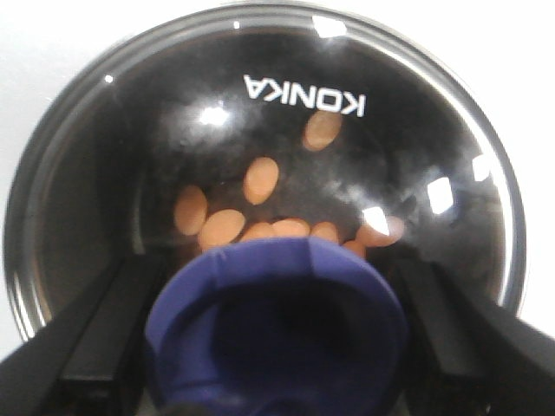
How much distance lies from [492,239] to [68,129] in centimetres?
14.6

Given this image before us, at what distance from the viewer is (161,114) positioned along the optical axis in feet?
0.507

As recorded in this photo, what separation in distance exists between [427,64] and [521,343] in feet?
0.358

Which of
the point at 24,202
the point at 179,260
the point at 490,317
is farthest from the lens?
the point at 179,260

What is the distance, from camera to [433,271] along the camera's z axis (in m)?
0.085

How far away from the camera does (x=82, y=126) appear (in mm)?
138

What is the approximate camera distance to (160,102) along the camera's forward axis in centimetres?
15.1

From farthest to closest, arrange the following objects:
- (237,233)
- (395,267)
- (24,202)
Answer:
(237,233) > (24,202) > (395,267)

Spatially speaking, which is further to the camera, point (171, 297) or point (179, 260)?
point (179, 260)

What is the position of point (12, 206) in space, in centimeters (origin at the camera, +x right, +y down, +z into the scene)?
(-8.2, 0.6, 13.3)

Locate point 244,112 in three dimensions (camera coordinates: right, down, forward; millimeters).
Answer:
(-13, -30, 168)

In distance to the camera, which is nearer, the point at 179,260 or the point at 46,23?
the point at 179,260

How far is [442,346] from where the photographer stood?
68 millimetres

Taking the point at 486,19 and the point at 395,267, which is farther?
the point at 486,19

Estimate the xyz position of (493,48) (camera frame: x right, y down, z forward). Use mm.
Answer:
(117, -77, 234)

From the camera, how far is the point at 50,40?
0.225 m

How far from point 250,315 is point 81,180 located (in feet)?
0.307

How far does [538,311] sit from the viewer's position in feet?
0.829

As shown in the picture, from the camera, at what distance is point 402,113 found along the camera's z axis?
0.158m

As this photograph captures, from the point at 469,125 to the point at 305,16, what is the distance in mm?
67

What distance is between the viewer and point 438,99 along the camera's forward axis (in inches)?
5.88

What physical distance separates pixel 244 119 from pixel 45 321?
9.8 centimetres
